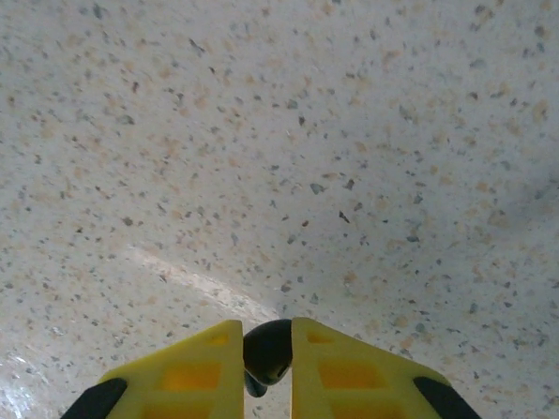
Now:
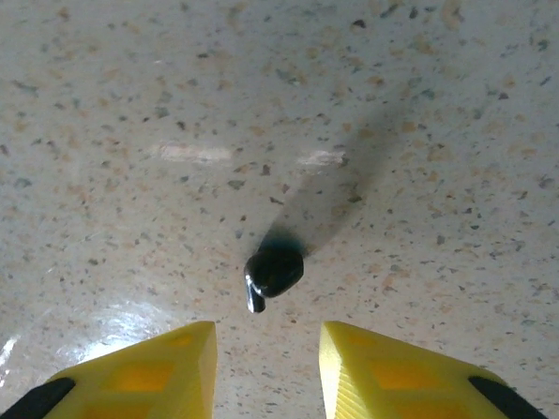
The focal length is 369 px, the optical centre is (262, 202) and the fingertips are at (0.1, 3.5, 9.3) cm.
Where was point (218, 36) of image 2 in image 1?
[369, 66]
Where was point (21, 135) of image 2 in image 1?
[160, 80]
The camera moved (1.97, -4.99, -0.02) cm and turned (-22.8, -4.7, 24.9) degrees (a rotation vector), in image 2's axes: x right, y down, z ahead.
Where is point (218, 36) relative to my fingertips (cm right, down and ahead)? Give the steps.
Same point in image 1: (369, 66)
Lens distortion: small
Without the rotation = (369, 66) rotated by (22.8, 4.7, -24.9) degrees = (311, -203)
Shift in y = -203 - 36 = -239 px
Pixels from centre = -203 - 202 = -405 px
Depth = (focal length × move down - pixels from centre × move ahead) / shift = (369 × (-4.99) - (-405) × (-0.02)) / (-239) = (-1841.31 - 8.1) / (-239) = -1849.41 / (-239) = 7.7 cm
Right of the camera = (x - centre x) × depth / focal length = (218 - 262) × 7.7 / 369 = -0.9 cm
Down from the camera = (y - centre y) × depth / focal length = (36 - 202) × 7.7 / 369 = -3.5 cm
Offset = (right, down, depth) - fingertips = (-0.9, -3.5, 7.7) - (0.1, 3.5, 9.3) = (-1.0, -7.0, -1.6) cm
If I closed now, would that point be between the fingertips? no
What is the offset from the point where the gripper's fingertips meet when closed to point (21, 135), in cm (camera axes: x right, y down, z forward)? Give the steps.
Same point in image 1: (160, 80)
Lens distortion: small
Without the rotation = (160, 80) rotated by (22.8, 4.7, -24.9) degrees = (89, -41)
Shift in y = -41 - 135 = -176 px
Pixels from centre = -41 - 202 = -243 px
Depth = (focal length × move down - pixels from centre × move ahead) / shift = (369 × (-4.99) - (-243) × (-0.02)) / (-176) = (-1841.31 - 4.86) / (-176) = -1846.17 / (-176) = 10.5 cm
Right of the camera = (x - centre x) × depth / focal length = (21 - 262) × 10.5 / 369 = -6.9 cm
Down from the camera = (y - centre y) × depth / focal length = (135 - 202) × 10.5 / 369 = -1.9 cm
Offset = (right, down, depth) - fingertips = (-6.9, -1.9, 10.5) - (0.1, 3.5, 9.3) = (-7.0, -5.4, 1.2) cm
If I closed now, would that point be between the fingertips? no
